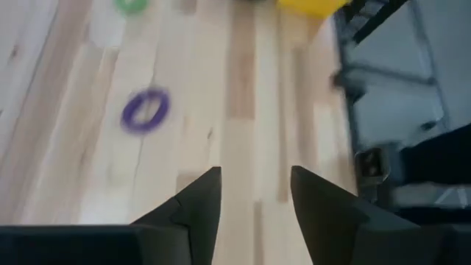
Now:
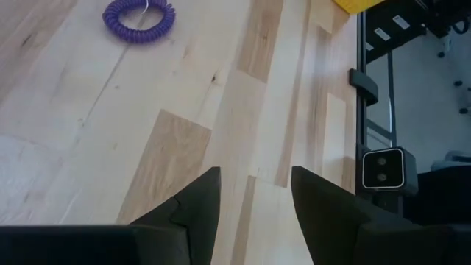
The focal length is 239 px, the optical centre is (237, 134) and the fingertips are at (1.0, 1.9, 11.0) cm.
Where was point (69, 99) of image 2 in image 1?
[117, 187]
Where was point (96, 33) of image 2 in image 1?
[121, 134]
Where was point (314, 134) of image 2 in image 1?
[306, 147]
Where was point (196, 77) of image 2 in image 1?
[196, 138]
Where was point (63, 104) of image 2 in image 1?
[115, 192]
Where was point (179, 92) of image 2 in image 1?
[187, 154]
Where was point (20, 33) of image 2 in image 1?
[78, 154]
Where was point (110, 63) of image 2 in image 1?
[135, 151]
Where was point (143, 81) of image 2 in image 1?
[160, 156]
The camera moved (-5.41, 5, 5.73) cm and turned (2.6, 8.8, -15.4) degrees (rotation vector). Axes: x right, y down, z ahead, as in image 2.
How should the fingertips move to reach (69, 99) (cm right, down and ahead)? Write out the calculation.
In image 1: (117, 187)
Lens distortion: small
With the camera's turn undone = (117, 187) rotated by (-2.6, -8.8, 15.4) degrees = (53, 161)
Parallax in y = 161 − 99 = 62 px
Pixels from centre = 161 − 134 = 27 px
Depth = (focal length × move down − pixels from centre × move ahead) ÷ parallax = (239 × 5 − 27 × 5.73) ÷ 62 = (1195 − 154.71) ÷ 62 = 1040.29 ÷ 62 = 16.8 cm
Right of the camera = (x − centre x) × depth ÷ focal length = (69 − 237) × 16.8 ÷ 239 = -11.8 cm
Down from the camera = (y − centre y) × depth ÷ focal length = (99 − 134) × 16.8 ÷ 239 = -2.5 cm
Offset = (right, down, depth) − fingertips = (-11.8, -2.5, 16.8) − (1.0, 1.9, 11.0) = (-12.8, -4.4, 5.8) cm
Between the fingers? no
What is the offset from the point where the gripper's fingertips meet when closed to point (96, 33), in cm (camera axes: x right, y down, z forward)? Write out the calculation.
In image 1: (121, 134)
Lens distortion: small
With the camera's turn undone = (121, 134) rotated by (-2.6, -8.8, 15.4) degrees = (76, 106)
Parallax in y = 106 − 33 = 73 px
Pixels from centre = 106 − 134 = -28 px
Depth = (focal length × move down − pixels from centre × move ahead) ÷ parallax = (239 × 5 − (-28) × 5.73) ÷ 73 = (1195 − (-160.44)) ÷ 73 = 1355.44 ÷ 73 = 18.6 cm
Right of the camera = (x − centre x) × depth ÷ focal length = (96 − 237) × 18.6 ÷ 239 = -11.0 cm
Down from the camera = (y − centre y) × depth ÷ focal length = (33 − 134) × 18.6 ÷ 239 = -7.9 cm
Offset = (right, down, depth) − fingertips = (-11.0, -7.9, 18.6) − (1.0, 1.9, 11.0) = (-12.0, -9.8, 7.6) cm
Between the fingers? no
